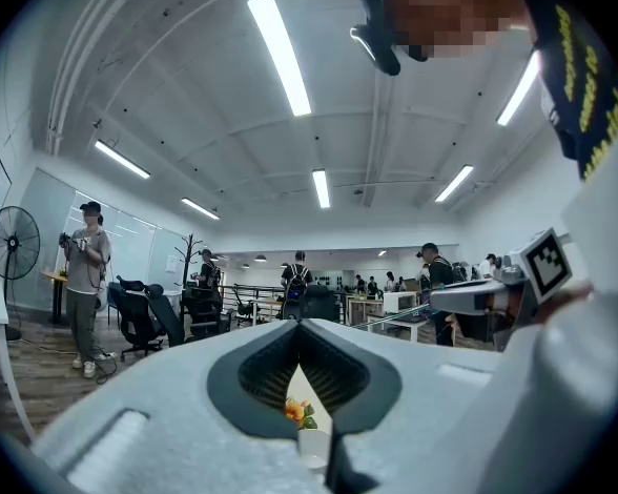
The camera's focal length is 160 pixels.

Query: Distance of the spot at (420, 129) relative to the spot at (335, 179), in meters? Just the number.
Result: 2.0
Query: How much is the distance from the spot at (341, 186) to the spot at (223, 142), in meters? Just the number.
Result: 2.5
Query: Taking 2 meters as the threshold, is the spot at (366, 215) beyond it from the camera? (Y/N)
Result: Y
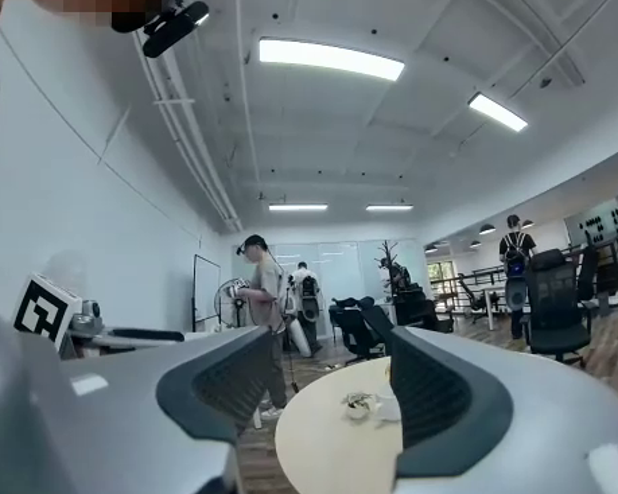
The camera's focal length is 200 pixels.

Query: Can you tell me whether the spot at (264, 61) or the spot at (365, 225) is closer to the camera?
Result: spot at (264, 61)
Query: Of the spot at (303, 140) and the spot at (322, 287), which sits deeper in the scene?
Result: spot at (322, 287)
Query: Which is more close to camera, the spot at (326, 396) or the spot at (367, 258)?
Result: spot at (326, 396)
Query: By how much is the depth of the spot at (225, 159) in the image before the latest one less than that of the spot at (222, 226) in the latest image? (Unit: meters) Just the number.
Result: 2.0
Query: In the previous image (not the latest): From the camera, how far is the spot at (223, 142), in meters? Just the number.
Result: 2.5
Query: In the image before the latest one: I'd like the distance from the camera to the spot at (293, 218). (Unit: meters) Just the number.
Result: 4.7
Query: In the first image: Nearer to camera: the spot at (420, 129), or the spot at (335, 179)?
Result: spot at (420, 129)
